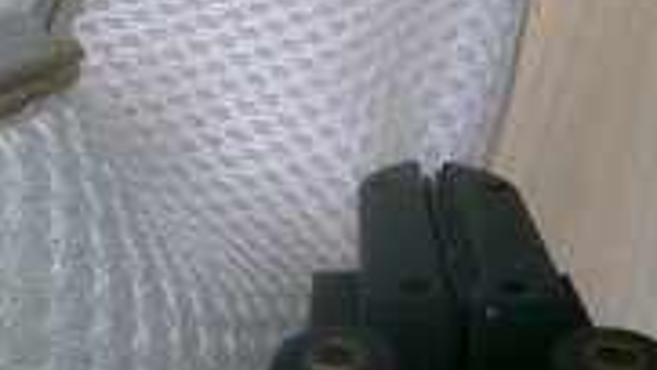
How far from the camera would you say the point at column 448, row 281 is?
In camera coordinates, the point at column 448, row 281 has a depth of 3.1 in.

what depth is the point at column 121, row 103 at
In camera coordinates, the point at column 121, row 103 has a depth of 4.7 in.

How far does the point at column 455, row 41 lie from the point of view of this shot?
Measured from the camera, the point at column 455, row 41 is 4.9 in away.

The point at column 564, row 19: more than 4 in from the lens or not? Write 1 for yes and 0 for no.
1

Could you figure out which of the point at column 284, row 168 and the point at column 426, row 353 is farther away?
Of the two, the point at column 284, row 168 and the point at column 426, row 353, the farther is the point at column 284, row 168.

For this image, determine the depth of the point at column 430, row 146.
Relative to the camera, the point at column 430, row 146 sits at a depth of 4.3 in.

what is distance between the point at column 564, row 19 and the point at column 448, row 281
Measured in 3D, the distance from the point at column 564, row 19 to the point at column 448, row 281 is 3.0 in.

